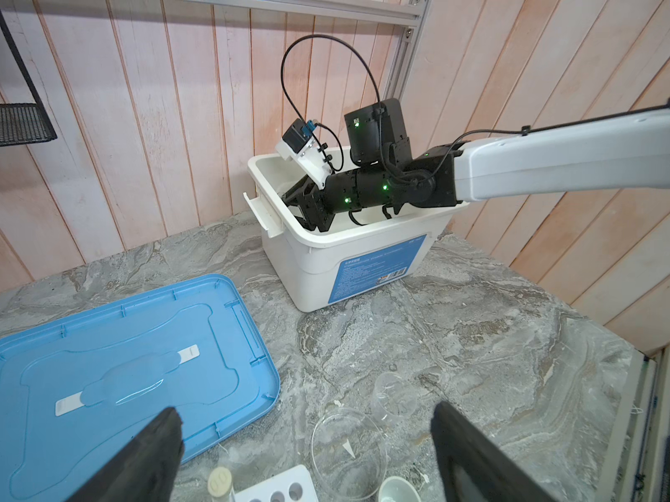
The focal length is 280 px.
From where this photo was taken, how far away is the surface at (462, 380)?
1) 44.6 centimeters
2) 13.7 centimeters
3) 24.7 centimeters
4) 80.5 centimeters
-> 1
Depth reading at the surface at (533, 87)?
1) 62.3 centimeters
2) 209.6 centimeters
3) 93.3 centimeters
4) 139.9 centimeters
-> 1
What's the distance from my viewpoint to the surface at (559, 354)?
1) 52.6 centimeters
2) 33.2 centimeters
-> 1
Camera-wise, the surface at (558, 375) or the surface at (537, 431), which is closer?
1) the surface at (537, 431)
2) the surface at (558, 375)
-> 1
